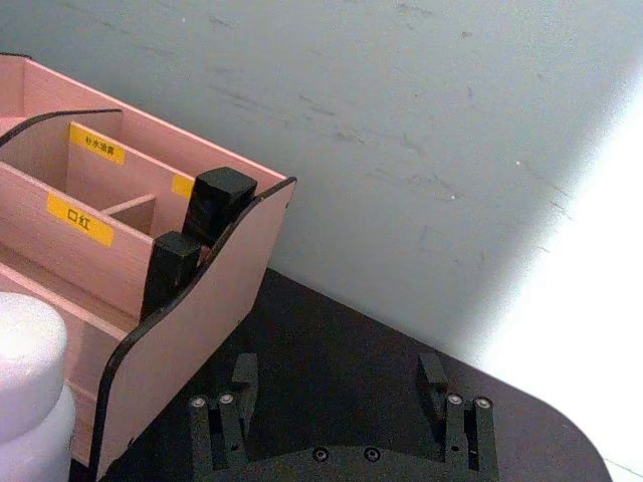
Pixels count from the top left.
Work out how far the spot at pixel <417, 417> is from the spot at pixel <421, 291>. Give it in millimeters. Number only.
137

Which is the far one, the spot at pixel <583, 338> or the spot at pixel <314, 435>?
spot at pixel <583, 338>

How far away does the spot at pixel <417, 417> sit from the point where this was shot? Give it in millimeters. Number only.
328

